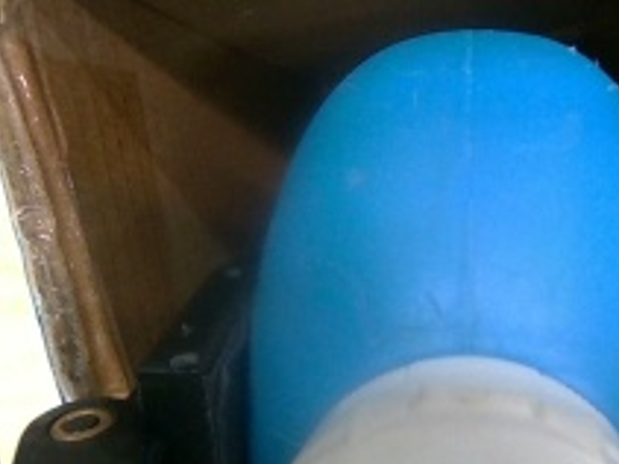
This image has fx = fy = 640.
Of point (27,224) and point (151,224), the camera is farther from point (151,224).
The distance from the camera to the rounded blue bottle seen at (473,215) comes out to 7.1 cm.
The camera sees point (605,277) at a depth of 6.8 cm.
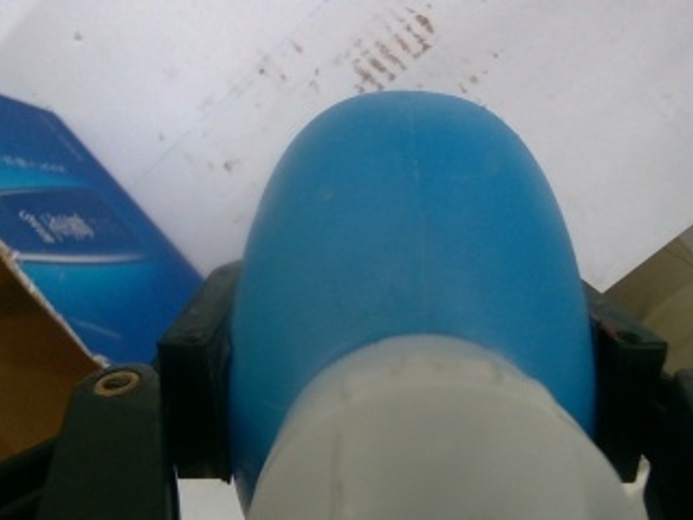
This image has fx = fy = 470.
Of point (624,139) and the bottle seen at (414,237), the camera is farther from point (624,139).
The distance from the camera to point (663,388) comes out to 7.4 cm.
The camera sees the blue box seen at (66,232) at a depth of 26.6 cm.
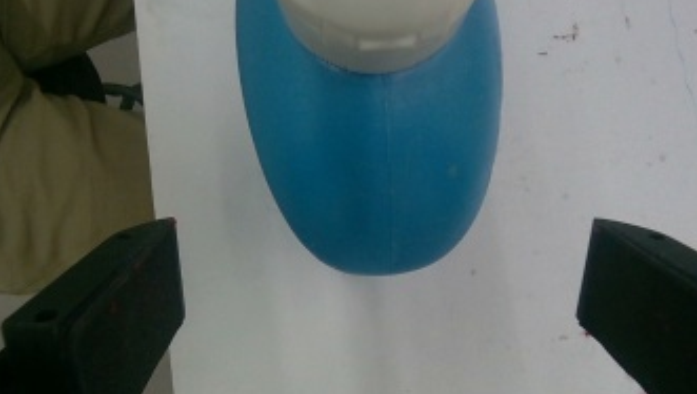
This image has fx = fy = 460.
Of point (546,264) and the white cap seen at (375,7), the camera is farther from point (546,264).
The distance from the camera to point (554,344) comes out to 23.7 cm.
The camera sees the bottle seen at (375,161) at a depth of 8.0 cm.
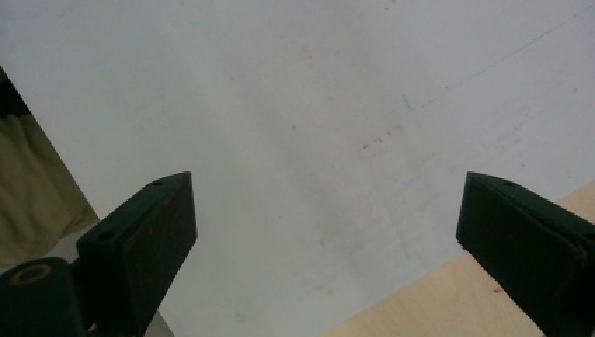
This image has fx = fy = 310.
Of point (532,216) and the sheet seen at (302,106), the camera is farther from the sheet seen at (302,106).
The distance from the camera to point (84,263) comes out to 6.0 cm.
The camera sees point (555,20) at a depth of 23.1 cm.
